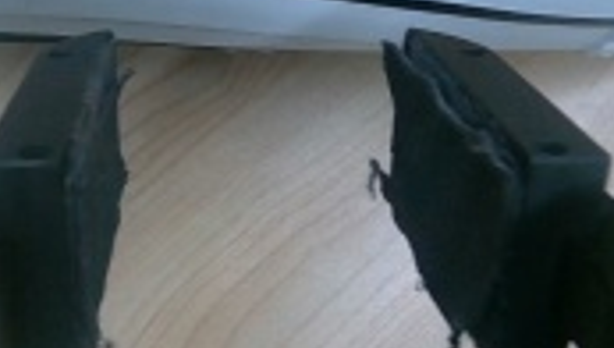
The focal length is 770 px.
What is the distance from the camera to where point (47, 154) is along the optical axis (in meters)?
0.079

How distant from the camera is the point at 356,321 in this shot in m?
0.197

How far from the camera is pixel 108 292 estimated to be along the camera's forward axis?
7.36 inches

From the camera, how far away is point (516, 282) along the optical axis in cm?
8.8

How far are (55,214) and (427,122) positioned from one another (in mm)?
50

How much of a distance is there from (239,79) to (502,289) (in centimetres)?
11.8

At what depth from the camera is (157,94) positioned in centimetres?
19.1

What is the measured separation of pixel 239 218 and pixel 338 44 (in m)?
0.062

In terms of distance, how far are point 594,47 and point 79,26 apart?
10.2 cm

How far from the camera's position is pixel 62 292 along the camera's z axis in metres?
0.081

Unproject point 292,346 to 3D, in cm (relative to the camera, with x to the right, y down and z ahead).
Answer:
(-0.4, 4.2, 19.4)

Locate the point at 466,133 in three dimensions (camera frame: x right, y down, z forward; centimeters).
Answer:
(1.8, -0.5, 9.4)

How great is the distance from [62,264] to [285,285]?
4.60 inches

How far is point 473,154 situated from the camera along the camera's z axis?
0.299 ft

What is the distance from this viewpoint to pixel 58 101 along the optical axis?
8.9 cm

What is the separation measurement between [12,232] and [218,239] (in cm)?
11.4

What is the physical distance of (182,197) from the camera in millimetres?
191

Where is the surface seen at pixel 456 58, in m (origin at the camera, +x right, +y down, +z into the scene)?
(0.019, -0.016, 0.105)
